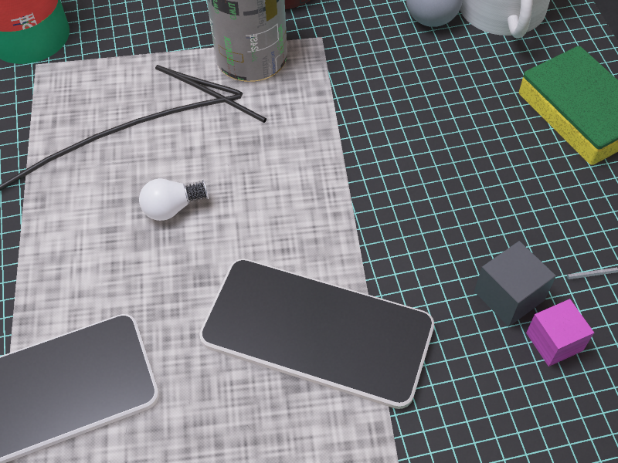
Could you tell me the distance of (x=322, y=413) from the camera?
0.57 m

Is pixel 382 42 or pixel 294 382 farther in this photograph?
pixel 382 42

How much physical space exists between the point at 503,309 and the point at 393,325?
8.1 centimetres

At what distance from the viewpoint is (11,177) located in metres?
0.68

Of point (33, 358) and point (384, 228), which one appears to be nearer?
point (33, 358)

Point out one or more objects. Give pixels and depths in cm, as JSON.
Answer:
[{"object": "block", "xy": [514, 283], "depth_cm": 58.5}]

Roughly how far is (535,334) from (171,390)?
0.26 metres

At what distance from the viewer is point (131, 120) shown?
71.6 centimetres

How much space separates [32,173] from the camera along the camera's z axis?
692 mm

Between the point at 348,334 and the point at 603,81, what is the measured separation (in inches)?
12.63

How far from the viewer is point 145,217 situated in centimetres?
66.5

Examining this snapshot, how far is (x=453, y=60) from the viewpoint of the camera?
2.486 feet

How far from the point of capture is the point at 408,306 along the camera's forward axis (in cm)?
60.8

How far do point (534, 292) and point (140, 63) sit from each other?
0.41 meters

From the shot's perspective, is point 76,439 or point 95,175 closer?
point 76,439

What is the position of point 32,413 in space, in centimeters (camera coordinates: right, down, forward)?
(-19.0, 12.5, 56.6)

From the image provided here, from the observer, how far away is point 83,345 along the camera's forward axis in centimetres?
59.4

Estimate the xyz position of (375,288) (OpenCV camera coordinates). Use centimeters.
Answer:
(5.0, 4.3, 62.7)
